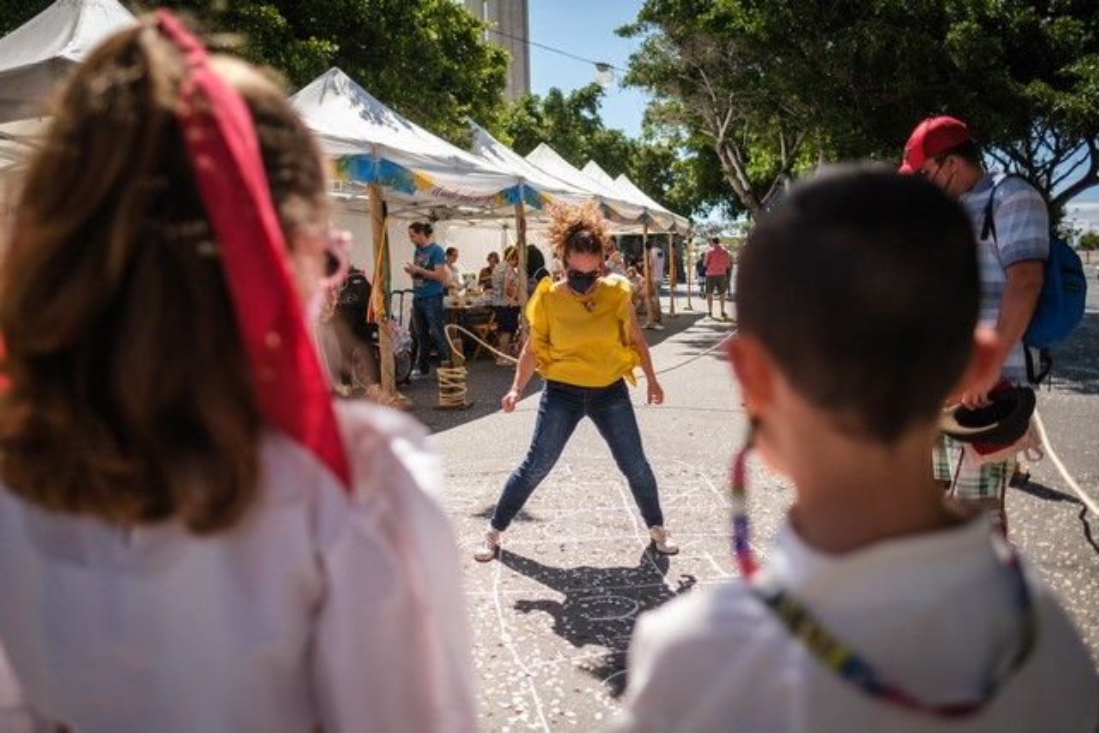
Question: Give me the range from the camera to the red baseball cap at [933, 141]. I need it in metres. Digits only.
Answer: 2.910

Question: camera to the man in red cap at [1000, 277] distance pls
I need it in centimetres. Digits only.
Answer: 291.2

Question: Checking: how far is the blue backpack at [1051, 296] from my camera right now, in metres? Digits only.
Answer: 2.881

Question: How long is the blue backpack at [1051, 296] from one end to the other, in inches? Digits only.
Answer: 19.2

